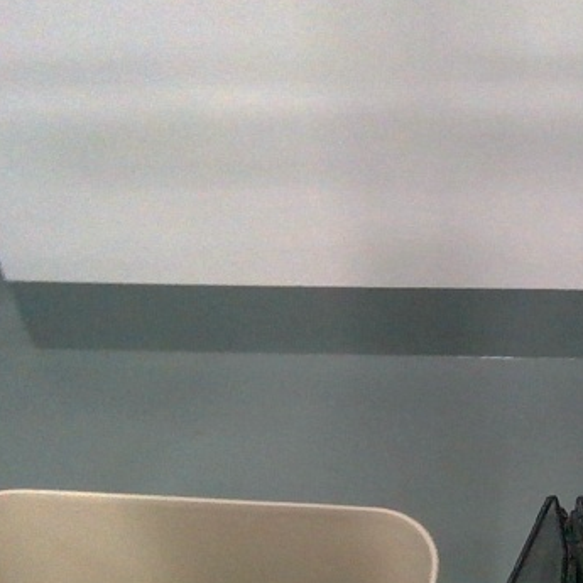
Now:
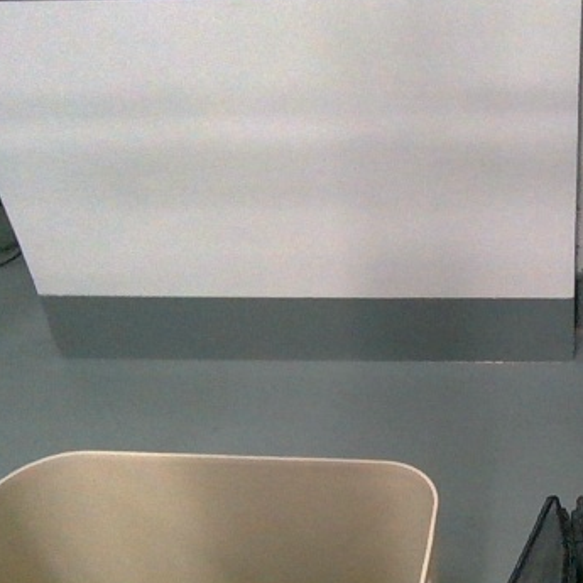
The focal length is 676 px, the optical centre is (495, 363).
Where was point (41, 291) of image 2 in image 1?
[8, 276]
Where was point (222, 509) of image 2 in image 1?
[186, 555]
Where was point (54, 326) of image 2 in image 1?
[25, 314]
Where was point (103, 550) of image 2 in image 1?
out of view
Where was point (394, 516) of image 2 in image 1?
[388, 568]
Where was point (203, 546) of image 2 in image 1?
out of view
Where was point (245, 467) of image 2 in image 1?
[211, 511]
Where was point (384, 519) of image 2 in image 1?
[376, 571]
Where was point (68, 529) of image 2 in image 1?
[7, 577]
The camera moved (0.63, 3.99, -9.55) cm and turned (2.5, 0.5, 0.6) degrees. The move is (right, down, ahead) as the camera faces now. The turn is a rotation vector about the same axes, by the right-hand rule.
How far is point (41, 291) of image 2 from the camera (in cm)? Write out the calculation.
In image 1: (8, 276)
Lens distortion: too large to triangulate
Depth by eye ≈ 111.2 cm
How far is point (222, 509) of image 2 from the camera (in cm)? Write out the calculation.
In image 1: (186, 555)
Lens distortion: small
Without the rotation = (186, 555) rotated by (-2.5, -0.5, -0.6) degrees = (177, 591)
Parallax in y = 591 − 509 = 82 px
Pixels from centre = 591 − 363 = 228 px
Depth = (focal length × move down − pixels from centre × move ahead) ÷ parallax = (676 × 3.99 − 228 × (-9.55)) ÷ 82 = (2697.24 − (-2177.4)) ÷ 82 = 4874.64 ÷ 82 = 59.4 cm
